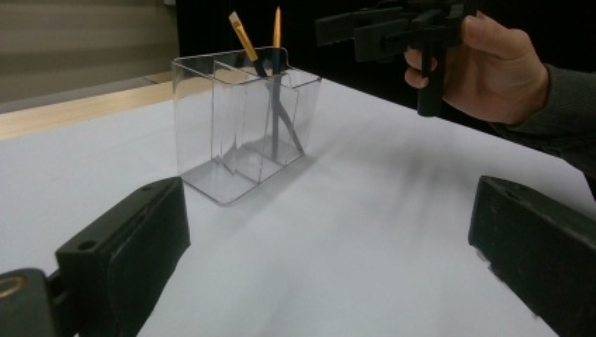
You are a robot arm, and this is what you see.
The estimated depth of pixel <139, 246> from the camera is 69 millimeters.
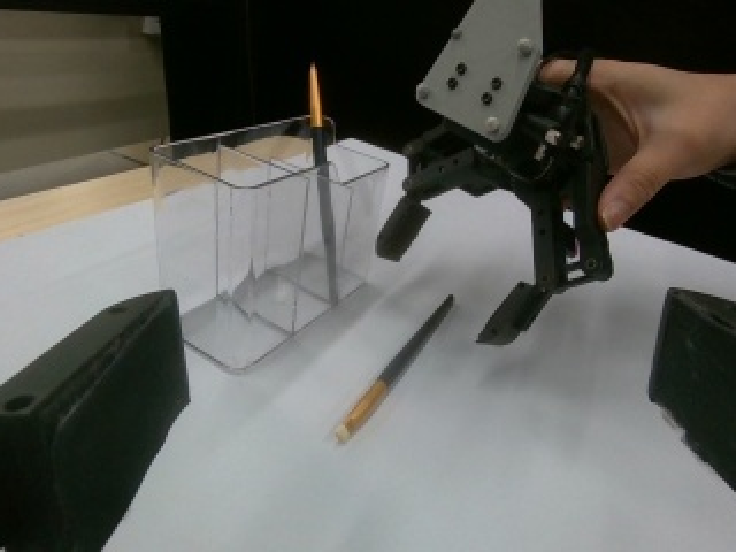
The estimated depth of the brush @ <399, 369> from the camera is 265 millimeters.
